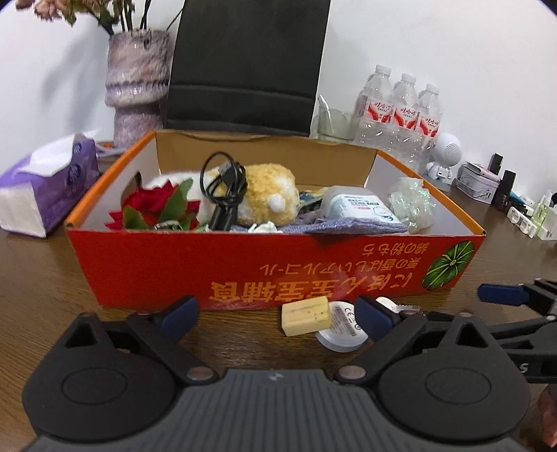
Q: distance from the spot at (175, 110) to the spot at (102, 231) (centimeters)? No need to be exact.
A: The real-world distance between the spot at (175, 110) and the spot at (102, 231) is approximately 36 centimeters.
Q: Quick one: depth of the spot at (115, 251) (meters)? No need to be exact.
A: The camera sees the spot at (115, 251) at a depth of 0.13 meters.
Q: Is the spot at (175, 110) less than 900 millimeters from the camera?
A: yes
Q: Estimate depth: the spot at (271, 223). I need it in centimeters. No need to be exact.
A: The distance between the lens and the spot at (271, 223) is 18 centimeters.
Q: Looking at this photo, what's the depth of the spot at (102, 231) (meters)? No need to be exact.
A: The spot at (102, 231) appears at a camera distance of 0.12 meters.
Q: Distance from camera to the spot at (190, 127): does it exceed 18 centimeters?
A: yes
